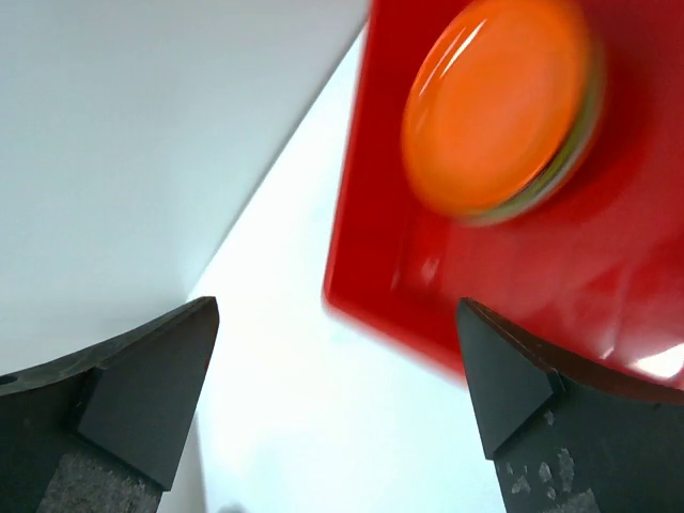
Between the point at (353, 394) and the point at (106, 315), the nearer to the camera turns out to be the point at (353, 394).
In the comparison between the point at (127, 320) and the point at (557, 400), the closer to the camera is the point at (557, 400).
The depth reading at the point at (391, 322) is 345 mm.
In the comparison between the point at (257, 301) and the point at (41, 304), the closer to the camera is the point at (257, 301).
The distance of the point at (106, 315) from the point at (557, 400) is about 1027 mm.
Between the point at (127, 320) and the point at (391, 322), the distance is 794 mm.
